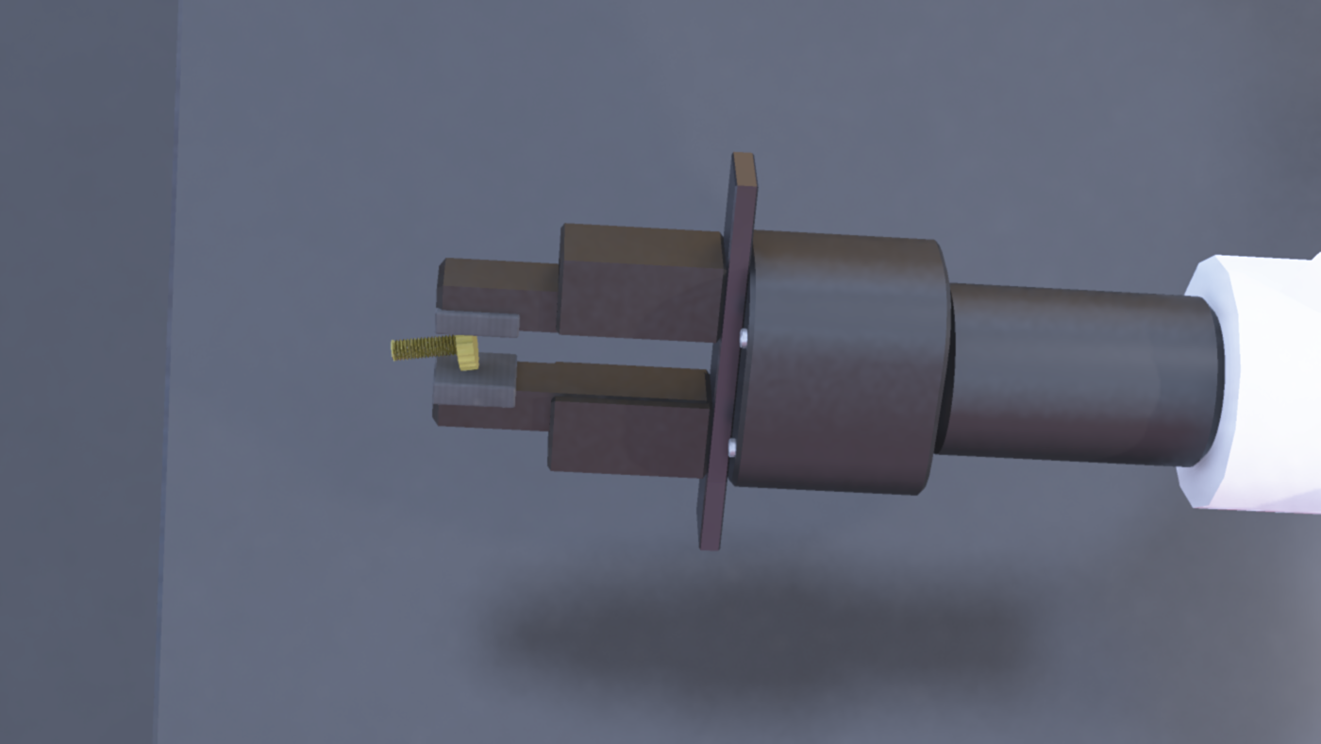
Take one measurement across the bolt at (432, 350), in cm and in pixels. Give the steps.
Physical size ≈ 2.4 cm
Opposite edges: (391, 349), (478, 353)
Apparent size = sqrt((478 - 391)^2 + (353 - 349)^2) = 87 px
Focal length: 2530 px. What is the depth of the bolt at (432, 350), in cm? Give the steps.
Depth = focal length * physical size / apparent size = 2530 * 2.4 / 87 = 69.8 cm
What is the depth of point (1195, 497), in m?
0.70
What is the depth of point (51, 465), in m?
1.64
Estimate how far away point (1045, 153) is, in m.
0.89
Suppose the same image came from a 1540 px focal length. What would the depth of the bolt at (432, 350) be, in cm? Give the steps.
Depth = focal length * physical size / apparent size = 1540 * 2.4 / 87 = 42.5 cm
